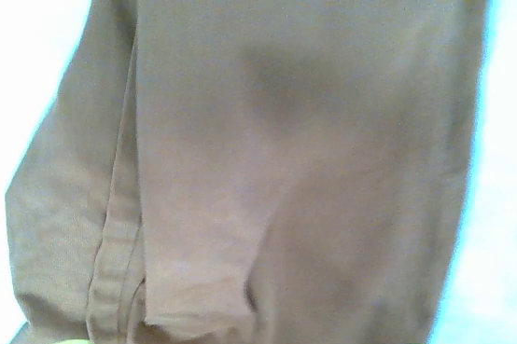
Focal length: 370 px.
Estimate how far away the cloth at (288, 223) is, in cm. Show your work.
Actual size: about 28.7 cm
Endpoints: (7, 223), (457, 223)
Apparent size = 457 - 7 = 450 px
Depth = focal length * actual size / apparent size = 370 * 28.7 / 450 = 23.6 cm
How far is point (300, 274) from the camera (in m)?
0.234
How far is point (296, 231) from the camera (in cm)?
23.3
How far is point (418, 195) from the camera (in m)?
0.241
